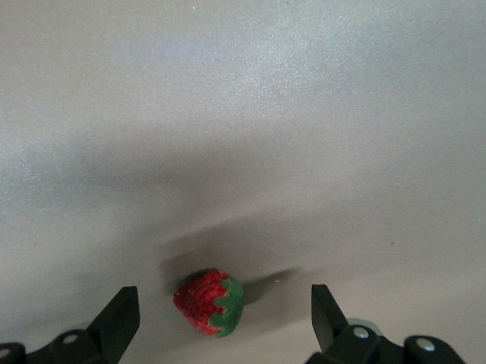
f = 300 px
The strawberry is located 19 mm from the end effector's fingertips.
